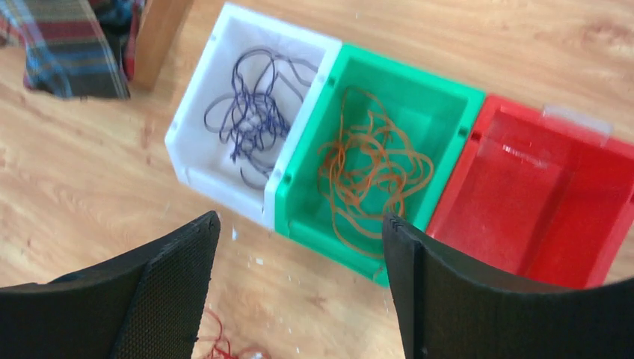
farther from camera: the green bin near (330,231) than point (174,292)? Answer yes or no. yes
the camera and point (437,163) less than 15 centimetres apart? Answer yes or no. no
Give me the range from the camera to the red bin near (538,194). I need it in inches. Looks like 11.7 inches.
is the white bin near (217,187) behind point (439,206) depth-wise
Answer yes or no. yes
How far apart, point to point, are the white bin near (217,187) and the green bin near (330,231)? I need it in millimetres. Best guess: 121 millimetres.
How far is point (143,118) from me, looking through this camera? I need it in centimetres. Maybe 39.8 centimetres.
